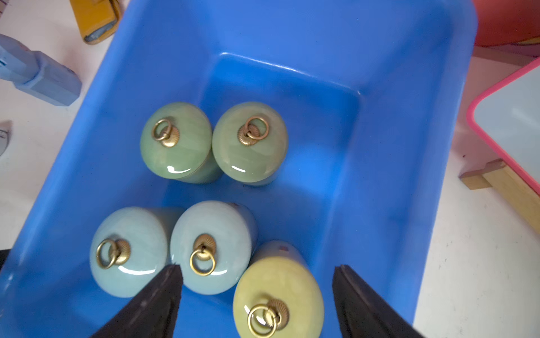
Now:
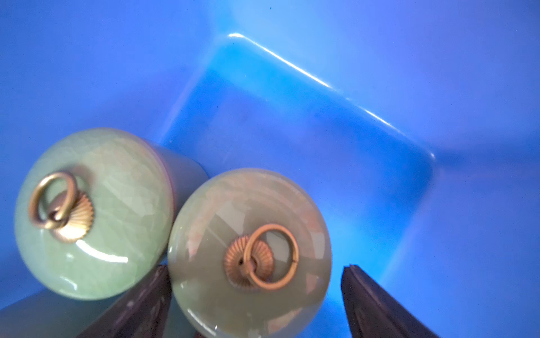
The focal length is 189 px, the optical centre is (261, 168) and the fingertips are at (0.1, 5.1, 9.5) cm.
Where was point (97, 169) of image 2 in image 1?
[178, 117]
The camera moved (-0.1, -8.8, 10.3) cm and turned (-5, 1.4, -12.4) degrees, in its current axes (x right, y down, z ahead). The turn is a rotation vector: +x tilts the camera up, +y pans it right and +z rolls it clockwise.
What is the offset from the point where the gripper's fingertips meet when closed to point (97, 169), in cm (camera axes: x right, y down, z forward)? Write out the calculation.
Same point in image 1: (178, 117)
Lens distortion: small
With the camera's turn undone = (178, 117) rotated by (5, -1.4, 12.4) degrees = (185, 80)
Shift in y = 80 - 169 = -89 px
Pixels from centre = 80 - 168 = -88 px
Depth = (focal length * move down - pixels from centre * move ahead) / shift = (189 * (-8.8) - (-88) * 10.3) / (-89) = (-1663.2 - (-906.4)) / (-89) = -756.8 / (-89) = 8.5 cm
Right of the camera = (x - centre x) * depth / focal length = (97 - 261) * 8.5 / 189 = -7.4 cm
Down from the camera = (y - centre y) * depth / focal length = (169 - 168) * 8.5 / 189 = 0.0 cm
Offset = (right, down, depth) - fingertips = (-7.4, 0.0, 8.5) - (0.1, 5.1, 9.5) = (-7.5, -5.1, -1.0) cm
Would closing now pinch that exact spot? no
